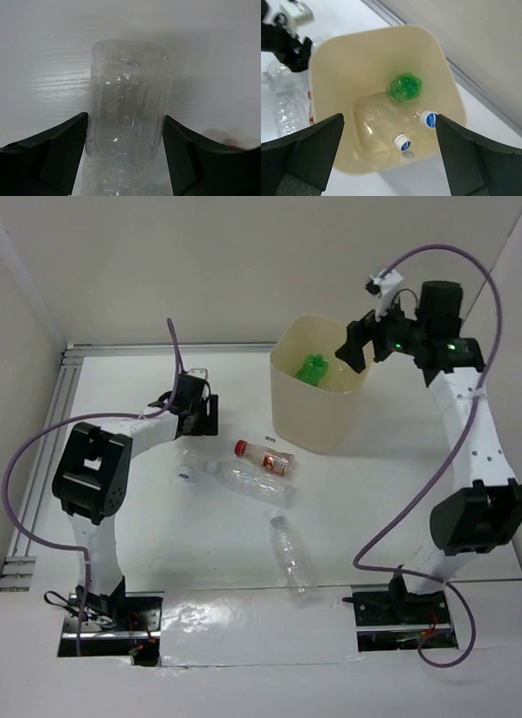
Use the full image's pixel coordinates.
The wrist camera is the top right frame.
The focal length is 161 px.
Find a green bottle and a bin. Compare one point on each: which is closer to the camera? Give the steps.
Green bottle: at (403, 86), depth ≈ 35.4 cm
Bin: at (363, 44), depth ≈ 26.9 cm
Comparison: 26.9 < 35.4
Closer to the camera: bin
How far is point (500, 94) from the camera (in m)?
0.504
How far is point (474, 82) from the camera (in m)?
0.544
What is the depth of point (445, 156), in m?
0.120
